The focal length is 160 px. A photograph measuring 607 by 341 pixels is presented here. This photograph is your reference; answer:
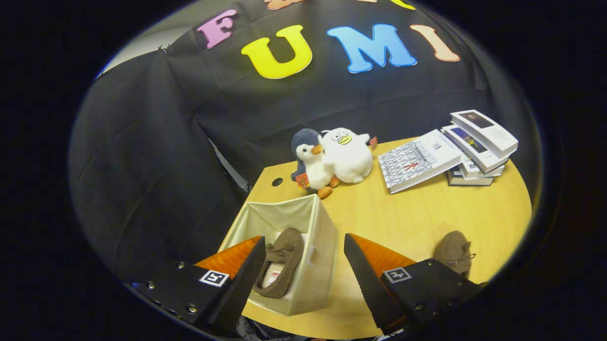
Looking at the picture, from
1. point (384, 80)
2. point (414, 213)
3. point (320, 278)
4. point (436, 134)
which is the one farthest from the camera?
point (384, 80)

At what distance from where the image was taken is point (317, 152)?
46.5 centimetres

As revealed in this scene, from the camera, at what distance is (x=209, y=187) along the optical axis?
83.0 centimetres

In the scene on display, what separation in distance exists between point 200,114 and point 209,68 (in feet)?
1.082

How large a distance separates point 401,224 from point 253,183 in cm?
99.6

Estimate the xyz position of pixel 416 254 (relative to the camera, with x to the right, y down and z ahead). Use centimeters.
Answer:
(25.3, 21.2, 24.7)

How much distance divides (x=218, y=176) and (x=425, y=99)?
1.233 meters

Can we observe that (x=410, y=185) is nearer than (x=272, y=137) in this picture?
Yes

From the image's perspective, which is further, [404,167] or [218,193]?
[218,193]

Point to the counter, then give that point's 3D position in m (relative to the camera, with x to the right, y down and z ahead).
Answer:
(408, 213), at (0.268, 0.123, 0.339)

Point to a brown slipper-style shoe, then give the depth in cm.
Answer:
[280, 262], 34.2 cm

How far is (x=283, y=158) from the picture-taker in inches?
36.73

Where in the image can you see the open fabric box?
(315, 267)

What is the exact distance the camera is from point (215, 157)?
91.2 centimetres

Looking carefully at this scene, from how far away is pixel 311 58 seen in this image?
1.813ft

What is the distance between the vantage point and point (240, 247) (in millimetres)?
112

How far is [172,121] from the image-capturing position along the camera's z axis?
64.7cm

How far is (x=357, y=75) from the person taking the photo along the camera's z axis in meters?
0.566

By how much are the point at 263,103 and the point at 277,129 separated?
0.172 metres

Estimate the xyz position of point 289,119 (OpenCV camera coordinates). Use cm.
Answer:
(-7.2, -29.1, 77.5)
